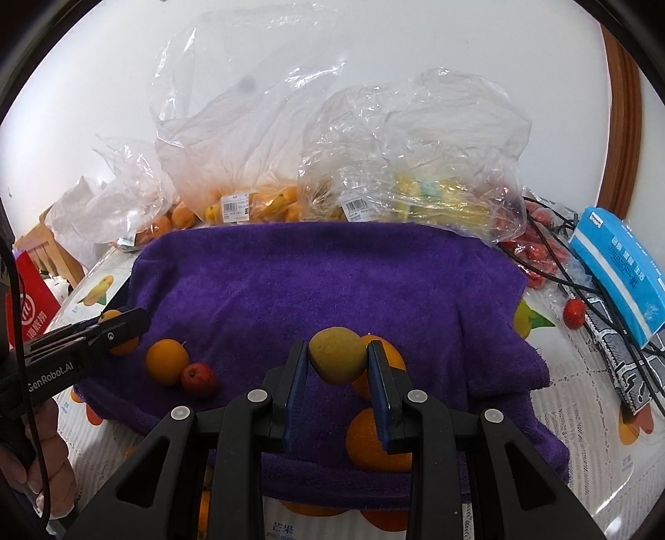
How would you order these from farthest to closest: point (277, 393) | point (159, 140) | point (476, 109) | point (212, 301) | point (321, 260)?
1. point (321, 260)
2. point (212, 301)
3. point (159, 140)
4. point (476, 109)
5. point (277, 393)

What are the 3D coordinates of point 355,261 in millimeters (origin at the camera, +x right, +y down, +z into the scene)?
(16, -20, 235)

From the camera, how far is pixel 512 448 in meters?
0.05

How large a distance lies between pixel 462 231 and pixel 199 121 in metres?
0.23

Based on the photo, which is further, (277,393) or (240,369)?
(240,369)

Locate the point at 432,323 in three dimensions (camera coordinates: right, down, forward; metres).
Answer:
(0.068, 0.029, 0.174)

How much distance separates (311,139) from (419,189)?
0.12m

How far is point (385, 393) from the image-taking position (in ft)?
0.26

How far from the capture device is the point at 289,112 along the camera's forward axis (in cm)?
19.9

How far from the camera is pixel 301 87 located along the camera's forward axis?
0.556ft

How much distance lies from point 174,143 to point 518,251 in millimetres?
301

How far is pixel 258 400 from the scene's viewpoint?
7.3 cm

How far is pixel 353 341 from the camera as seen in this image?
0.363ft

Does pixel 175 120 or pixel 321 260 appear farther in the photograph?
pixel 321 260

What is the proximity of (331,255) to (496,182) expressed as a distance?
0.16 m

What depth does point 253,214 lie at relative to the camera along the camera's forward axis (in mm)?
295

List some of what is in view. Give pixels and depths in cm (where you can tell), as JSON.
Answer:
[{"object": "yellow-green fruit", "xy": [338, 360], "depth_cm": 10.5}, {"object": "blue box", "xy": [619, 266]}, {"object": "small red fruit", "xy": [198, 379], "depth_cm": 13.5}]

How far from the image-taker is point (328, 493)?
0.259 ft
